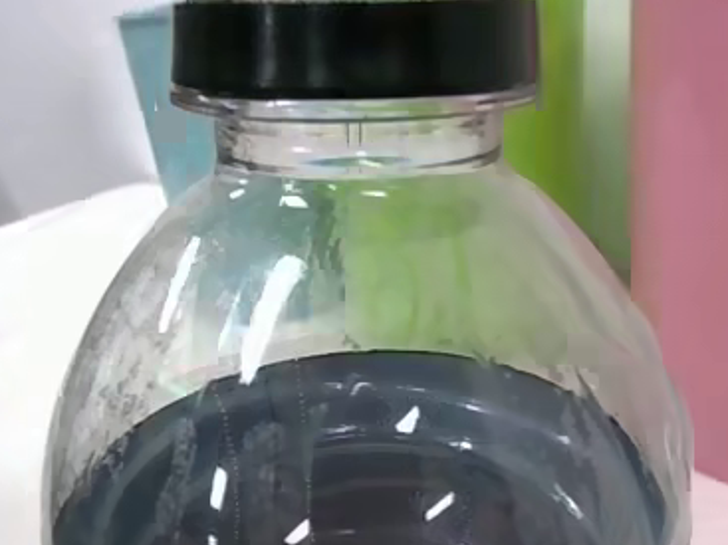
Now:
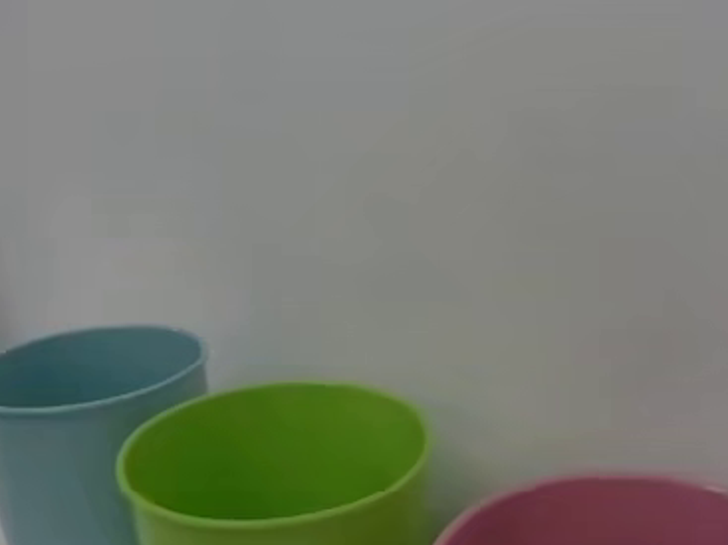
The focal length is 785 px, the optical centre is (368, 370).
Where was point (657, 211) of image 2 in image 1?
out of view
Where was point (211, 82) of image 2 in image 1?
out of view
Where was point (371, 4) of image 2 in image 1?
out of view
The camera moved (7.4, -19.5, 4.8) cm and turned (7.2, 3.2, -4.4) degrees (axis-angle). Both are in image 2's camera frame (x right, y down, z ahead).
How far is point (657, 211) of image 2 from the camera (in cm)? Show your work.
Same point in image 1: out of view, so can't triangulate
Estimated depth ≈ 36.2 cm
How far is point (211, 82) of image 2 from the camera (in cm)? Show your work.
Same point in image 1: out of view, so can't triangulate
Estimated depth ≈ 56.0 cm
